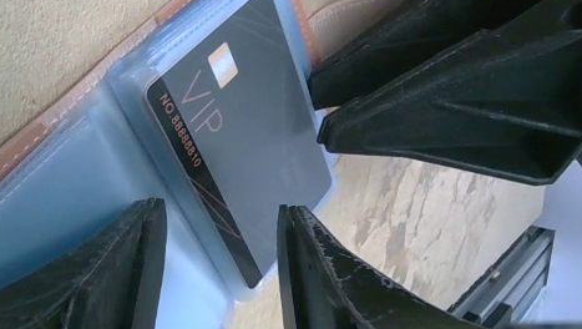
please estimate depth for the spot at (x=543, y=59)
About 6.6 in.
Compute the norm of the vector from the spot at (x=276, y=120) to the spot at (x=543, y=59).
About 3.3 in.
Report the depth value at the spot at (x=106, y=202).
About 5.5 in.
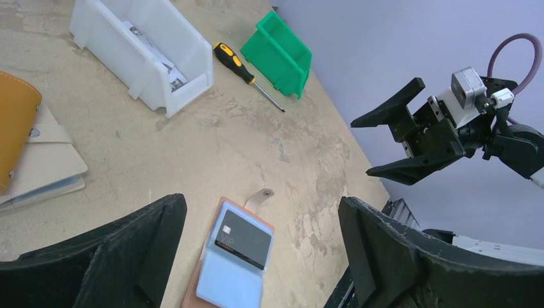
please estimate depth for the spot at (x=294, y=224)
About 19.3 in.
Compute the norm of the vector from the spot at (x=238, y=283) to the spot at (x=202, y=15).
About 20.9 in.
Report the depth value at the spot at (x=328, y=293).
About 18.5 in.
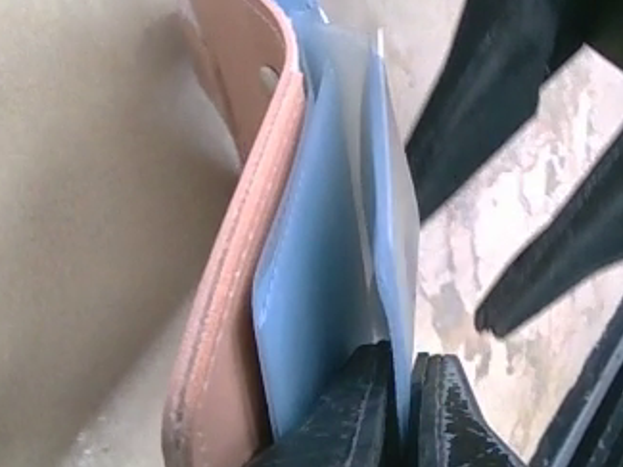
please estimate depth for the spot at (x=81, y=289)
About 8.4 in.
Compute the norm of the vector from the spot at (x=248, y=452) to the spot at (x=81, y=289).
About 4.7 in.
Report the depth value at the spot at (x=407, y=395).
About 4.5 in.
